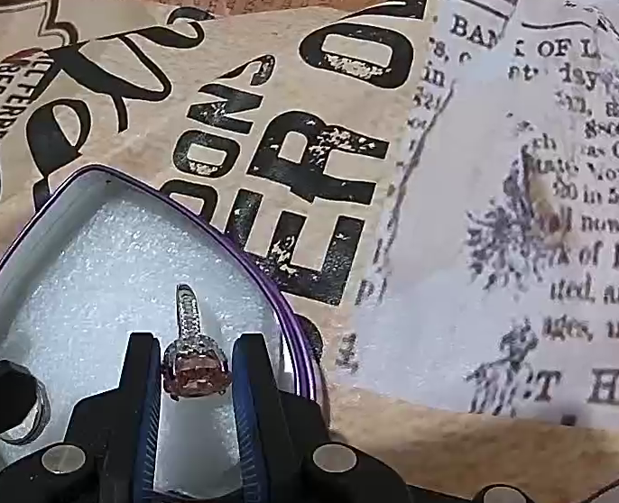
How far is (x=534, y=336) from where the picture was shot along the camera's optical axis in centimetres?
14.4

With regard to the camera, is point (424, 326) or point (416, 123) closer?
point (424, 326)

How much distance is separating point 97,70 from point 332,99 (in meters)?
0.127

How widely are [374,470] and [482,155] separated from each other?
12.4 centimetres

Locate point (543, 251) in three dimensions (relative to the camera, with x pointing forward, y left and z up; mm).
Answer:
(155, -70, -1)

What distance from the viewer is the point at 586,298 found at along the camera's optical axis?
14.3cm

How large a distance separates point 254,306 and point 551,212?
0.094 m

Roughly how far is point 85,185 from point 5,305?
0.044 m

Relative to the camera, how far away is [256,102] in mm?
188

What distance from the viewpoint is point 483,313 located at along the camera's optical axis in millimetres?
151

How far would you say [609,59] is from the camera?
186 mm

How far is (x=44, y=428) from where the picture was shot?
0.135 metres

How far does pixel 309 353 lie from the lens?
5.54 inches

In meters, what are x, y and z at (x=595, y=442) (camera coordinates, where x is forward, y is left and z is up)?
(0.115, -0.070, -0.045)

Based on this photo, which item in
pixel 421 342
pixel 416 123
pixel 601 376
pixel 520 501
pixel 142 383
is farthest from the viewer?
pixel 416 123

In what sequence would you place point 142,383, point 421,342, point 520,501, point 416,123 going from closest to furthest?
point 520,501
point 142,383
point 421,342
point 416,123

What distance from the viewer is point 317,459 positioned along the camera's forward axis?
0.081m

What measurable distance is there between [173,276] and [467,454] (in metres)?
0.091

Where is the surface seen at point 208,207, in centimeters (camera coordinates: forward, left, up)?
(17.6, 3.2, 1.4)

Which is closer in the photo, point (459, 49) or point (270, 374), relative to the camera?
point (270, 374)

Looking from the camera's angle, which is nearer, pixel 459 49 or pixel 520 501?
pixel 520 501

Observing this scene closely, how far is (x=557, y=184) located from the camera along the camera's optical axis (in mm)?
163

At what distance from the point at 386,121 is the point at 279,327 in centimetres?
8.5
